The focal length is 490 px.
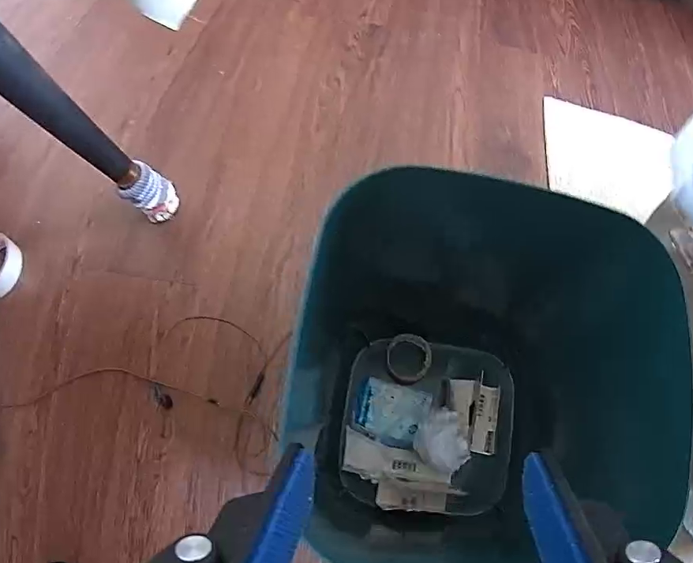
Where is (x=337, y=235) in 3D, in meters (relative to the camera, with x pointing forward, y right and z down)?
(0.277, -0.005, -0.026)

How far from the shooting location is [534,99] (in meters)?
0.668

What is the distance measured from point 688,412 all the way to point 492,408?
26.7cm

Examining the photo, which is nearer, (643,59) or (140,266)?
(140,266)

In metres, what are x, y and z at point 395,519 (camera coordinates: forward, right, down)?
(0.431, 0.043, 0.231)

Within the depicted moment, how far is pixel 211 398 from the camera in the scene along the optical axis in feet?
1.651

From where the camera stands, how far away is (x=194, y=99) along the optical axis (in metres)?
0.668

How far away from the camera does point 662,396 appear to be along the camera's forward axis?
0.813 ft

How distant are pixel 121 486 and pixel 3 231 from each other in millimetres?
422

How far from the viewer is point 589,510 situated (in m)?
0.080

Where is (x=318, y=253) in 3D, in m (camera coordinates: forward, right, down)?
(0.250, -0.015, -0.014)

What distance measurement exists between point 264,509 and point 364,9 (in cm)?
84.1

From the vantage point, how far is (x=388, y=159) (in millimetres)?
619

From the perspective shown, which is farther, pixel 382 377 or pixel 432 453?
pixel 382 377

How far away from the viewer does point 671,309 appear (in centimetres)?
25.0

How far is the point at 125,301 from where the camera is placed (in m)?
0.548

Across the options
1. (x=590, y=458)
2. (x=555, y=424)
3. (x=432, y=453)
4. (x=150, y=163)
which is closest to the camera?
(x=590, y=458)

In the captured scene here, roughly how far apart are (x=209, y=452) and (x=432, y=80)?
587 millimetres

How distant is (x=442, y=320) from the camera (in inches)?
18.83

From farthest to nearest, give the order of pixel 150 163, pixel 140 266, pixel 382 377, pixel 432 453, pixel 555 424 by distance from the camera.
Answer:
pixel 150 163 → pixel 140 266 → pixel 382 377 → pixel 432 453 → pixel 555 424

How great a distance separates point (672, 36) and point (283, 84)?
2.703 ft

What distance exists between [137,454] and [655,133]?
2.855ft

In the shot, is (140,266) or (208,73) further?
(208,73)
